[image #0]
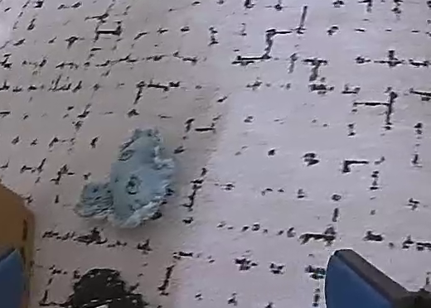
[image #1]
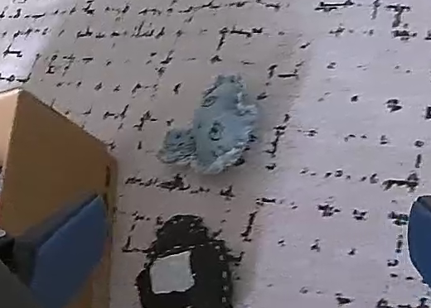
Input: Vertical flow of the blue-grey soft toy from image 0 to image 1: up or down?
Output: Up.
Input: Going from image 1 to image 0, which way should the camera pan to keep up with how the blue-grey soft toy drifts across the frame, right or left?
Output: Left.
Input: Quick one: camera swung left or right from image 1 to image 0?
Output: Right.
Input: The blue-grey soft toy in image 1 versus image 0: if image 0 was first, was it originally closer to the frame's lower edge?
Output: Yes.
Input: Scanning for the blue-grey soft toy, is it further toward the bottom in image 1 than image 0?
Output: No.
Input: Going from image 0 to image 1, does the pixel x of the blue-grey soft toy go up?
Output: Yes.
